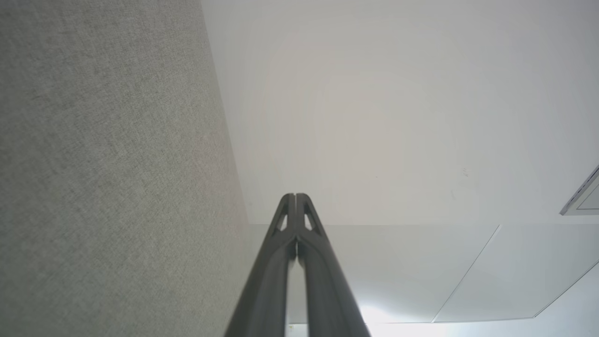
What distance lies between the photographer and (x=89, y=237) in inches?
5.51

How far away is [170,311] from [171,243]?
67mm

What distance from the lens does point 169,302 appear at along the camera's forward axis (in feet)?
0.715

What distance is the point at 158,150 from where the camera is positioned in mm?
207

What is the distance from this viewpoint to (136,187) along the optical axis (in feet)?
0.584

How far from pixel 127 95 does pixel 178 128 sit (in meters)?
0.074

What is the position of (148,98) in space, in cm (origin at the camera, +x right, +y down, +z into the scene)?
(-13.1, -6.9, 19.3)

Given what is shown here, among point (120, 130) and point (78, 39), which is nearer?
point (78, 39)

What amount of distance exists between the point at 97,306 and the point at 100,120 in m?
0.124

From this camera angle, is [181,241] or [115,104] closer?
[115,104]

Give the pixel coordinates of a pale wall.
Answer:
[398,116]

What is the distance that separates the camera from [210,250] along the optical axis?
311 millimetres

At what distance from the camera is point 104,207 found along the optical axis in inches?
5.92

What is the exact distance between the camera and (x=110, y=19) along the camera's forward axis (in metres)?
0.154

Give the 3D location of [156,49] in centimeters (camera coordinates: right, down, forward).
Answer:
(-13.4, -12.0, 20.7)

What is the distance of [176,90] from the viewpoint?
0.242 m

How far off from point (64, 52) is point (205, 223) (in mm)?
220

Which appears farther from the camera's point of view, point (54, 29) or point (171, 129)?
point (171, 129)
